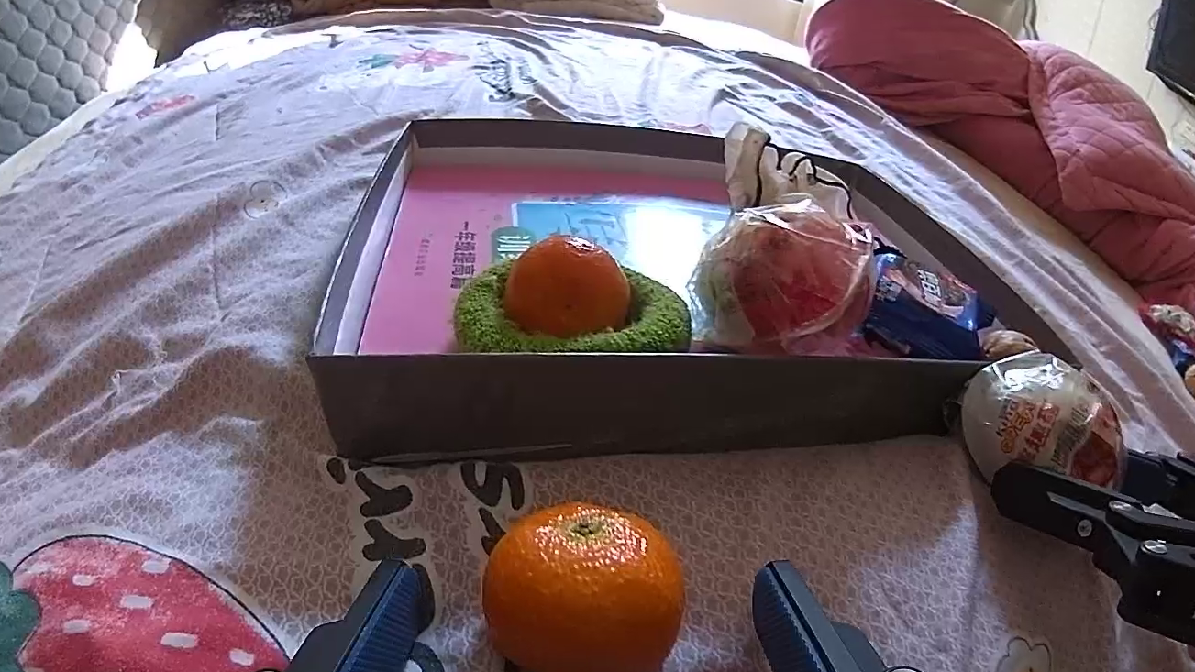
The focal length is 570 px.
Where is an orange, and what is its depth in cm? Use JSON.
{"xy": [582, 583], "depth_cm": 9.9}
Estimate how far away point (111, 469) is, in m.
0.13
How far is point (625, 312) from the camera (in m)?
0.17
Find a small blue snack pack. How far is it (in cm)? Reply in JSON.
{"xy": [923, 314], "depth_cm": 19.5}
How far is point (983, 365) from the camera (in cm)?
16.6
